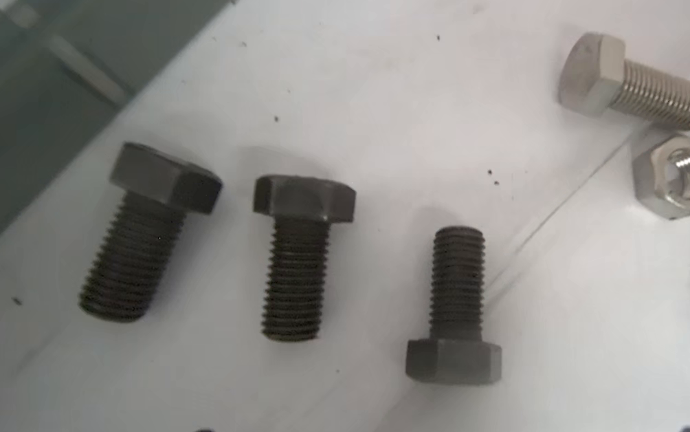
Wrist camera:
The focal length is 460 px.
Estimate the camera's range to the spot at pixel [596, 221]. roughly 14.3 centimetres
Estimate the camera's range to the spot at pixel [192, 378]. roughly 14.1 centimetres
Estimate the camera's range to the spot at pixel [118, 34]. roughly 12.5 centimetres
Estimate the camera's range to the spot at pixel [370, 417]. roughly 13.7 centimetres
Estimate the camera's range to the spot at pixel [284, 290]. roughly 12.8 centimetres
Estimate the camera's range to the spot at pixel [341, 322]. roughly 14.1 centimetres
